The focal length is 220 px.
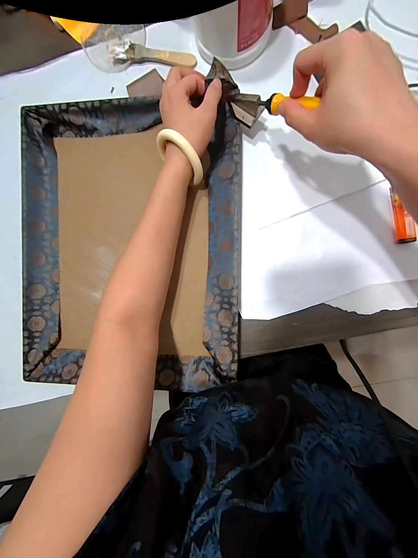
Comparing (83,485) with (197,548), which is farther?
(83,485)

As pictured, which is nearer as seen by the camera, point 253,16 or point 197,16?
point 253,16

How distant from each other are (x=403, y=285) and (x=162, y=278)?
0.344 metres

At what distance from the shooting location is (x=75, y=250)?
371mm

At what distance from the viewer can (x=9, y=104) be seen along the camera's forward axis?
38.5 cm

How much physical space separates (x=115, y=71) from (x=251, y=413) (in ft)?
1.778

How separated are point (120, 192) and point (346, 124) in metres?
0.321

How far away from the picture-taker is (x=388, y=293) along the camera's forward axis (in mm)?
321

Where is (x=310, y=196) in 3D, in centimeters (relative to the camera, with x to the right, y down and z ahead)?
(15.1, -12.3, 32.7)

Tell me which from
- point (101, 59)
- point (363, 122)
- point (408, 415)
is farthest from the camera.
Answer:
point (408, 415)

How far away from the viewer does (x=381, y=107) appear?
0.564 feet

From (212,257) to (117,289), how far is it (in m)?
0.144

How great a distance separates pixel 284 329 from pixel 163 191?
0.264 metres

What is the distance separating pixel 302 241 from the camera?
0.335 meters

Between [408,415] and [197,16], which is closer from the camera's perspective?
[197,16]

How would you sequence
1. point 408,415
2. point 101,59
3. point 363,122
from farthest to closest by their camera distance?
1. point 408,415
2. point 101,59
3. point 363,122

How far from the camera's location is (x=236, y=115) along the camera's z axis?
0.308m

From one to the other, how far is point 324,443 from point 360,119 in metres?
0.259

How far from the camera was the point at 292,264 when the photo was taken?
13.22 inches

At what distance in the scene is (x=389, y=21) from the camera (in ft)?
1.030

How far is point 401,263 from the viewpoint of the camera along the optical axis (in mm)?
318

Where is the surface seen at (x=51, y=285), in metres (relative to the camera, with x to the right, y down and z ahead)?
(-0.265, 0.011, 0.370)

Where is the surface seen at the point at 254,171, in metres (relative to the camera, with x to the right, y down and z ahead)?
(0.071, -0.166, 0.340)
